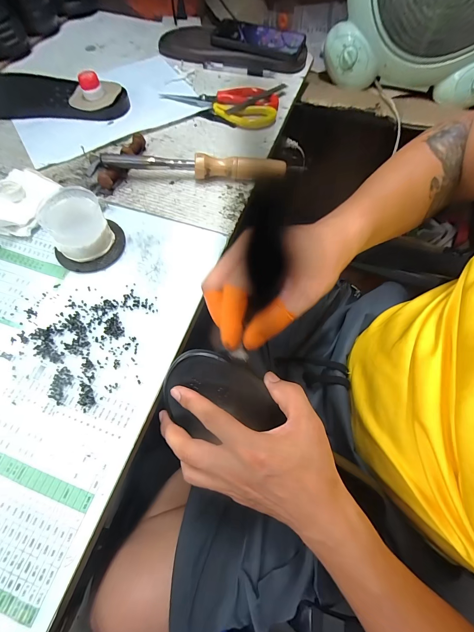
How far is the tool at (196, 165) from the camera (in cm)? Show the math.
Edges: (103, 166), (286, 166)
True size across the line of sight: about 25.6 cm
Size in pixels = 286 - 103 = 183 px
Focal length: about 270 px
Distance from the camera = focal length * true size / size in pixels = 270 * 25.6 / 183 = 37.8 cm
